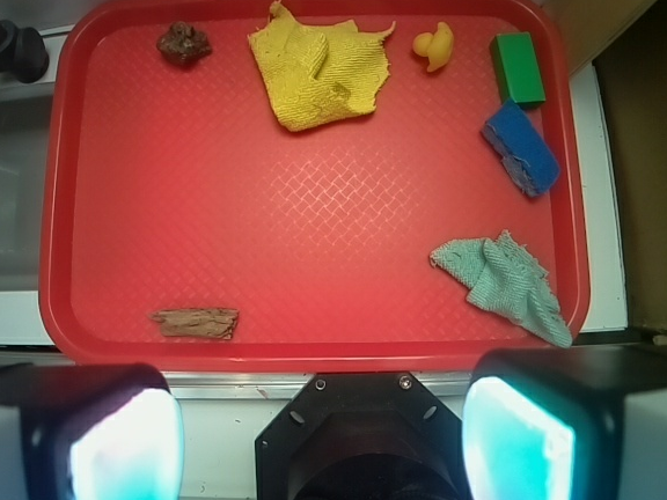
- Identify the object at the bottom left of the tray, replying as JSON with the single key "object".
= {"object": "piece of brown wood or bark"}
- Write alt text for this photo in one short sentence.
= A robot gripper's view of a red tray with assorted small objects spread around its edges.
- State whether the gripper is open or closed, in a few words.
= The gripper is open.
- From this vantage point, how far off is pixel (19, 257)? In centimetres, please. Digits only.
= 29.9
